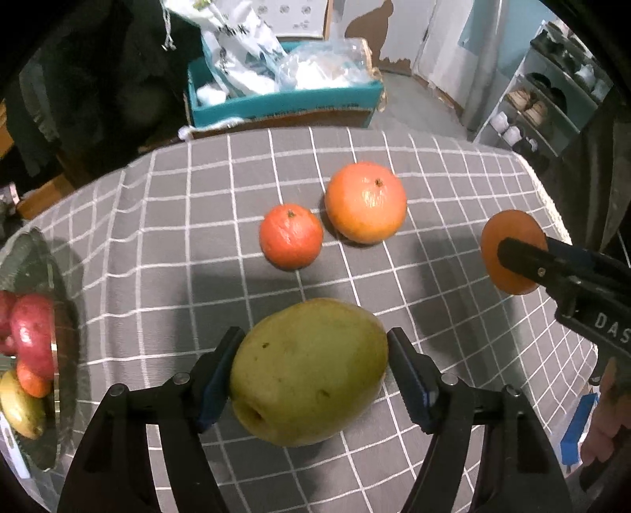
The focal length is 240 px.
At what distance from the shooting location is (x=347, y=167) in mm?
171

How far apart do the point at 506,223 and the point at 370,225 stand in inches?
3.83

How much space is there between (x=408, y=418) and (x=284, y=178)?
227 millimetres

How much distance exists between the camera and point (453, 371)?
6.53 inches

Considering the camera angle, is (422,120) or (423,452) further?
(422,120)

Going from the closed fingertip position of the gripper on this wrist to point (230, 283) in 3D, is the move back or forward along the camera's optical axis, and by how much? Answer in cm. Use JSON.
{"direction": "forward", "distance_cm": 3.7}

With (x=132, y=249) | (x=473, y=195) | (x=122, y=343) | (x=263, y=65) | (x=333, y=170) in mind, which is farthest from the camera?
(x=263, y=65)

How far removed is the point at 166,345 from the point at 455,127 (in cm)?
150.6

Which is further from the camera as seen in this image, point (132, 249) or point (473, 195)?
point (473, 195)

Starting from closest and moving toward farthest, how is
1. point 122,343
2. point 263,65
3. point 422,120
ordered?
point 122,343 < point 263,65 < point 422,120

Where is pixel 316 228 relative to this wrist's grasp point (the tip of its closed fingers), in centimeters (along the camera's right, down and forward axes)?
(0.2, -6.0, 2.9)

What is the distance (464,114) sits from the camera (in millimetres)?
1005

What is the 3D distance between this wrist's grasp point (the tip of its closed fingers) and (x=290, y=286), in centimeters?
5.4

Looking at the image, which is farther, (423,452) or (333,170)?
(333,170)

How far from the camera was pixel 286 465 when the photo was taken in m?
0.121

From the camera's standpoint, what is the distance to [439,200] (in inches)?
9.26

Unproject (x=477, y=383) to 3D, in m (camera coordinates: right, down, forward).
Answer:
(0.145, 0.104, 0.159)

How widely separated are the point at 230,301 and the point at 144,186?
0.454 feet

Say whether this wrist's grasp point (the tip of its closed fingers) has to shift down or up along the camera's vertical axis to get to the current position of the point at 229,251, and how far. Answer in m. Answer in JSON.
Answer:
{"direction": "up", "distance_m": 0.046}

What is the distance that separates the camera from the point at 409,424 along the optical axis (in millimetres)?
144

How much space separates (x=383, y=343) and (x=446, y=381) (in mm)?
33

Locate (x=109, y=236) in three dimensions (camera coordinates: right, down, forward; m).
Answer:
(-0.175, -0.026, 0.152)

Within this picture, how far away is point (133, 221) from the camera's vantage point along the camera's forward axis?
0.524 feet

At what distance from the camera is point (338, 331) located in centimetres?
8.3

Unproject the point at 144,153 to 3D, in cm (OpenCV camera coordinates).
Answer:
(-51.1, -34.1, 54.0)

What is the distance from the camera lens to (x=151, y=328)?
0.441ft

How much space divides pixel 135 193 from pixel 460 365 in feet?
1.076
